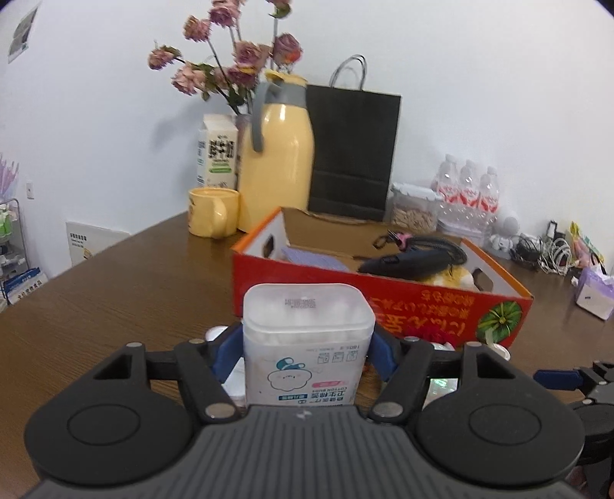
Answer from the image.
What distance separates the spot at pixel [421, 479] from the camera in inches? 1.4 in
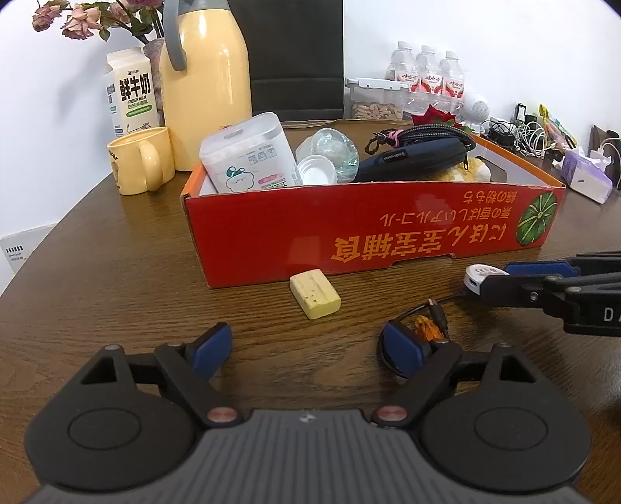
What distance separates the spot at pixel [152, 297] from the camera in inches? 7.5 in
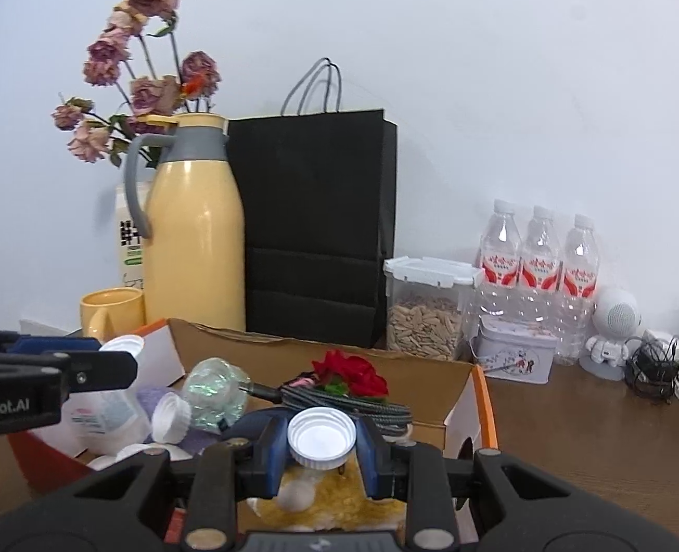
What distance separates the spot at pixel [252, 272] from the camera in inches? 22.8 in
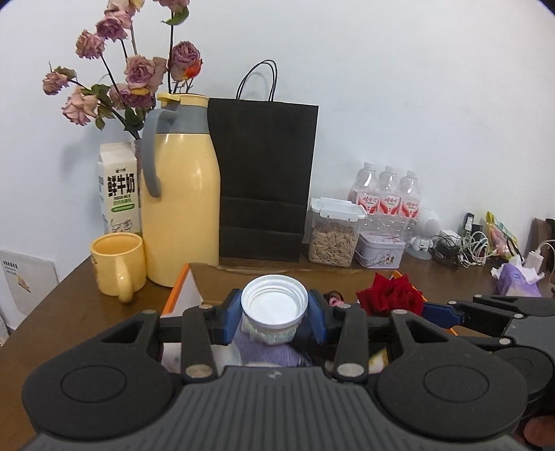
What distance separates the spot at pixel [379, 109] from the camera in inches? 22.5 in
